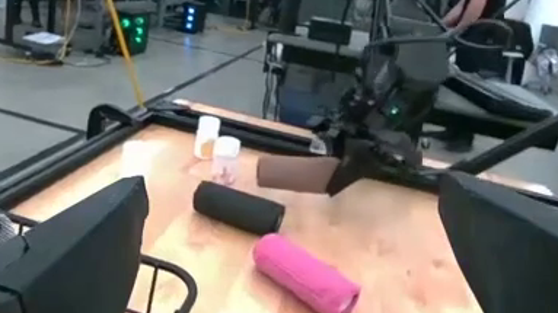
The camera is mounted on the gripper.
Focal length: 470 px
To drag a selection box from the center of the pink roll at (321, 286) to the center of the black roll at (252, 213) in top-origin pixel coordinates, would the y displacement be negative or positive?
negative

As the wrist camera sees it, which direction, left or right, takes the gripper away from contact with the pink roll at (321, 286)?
left

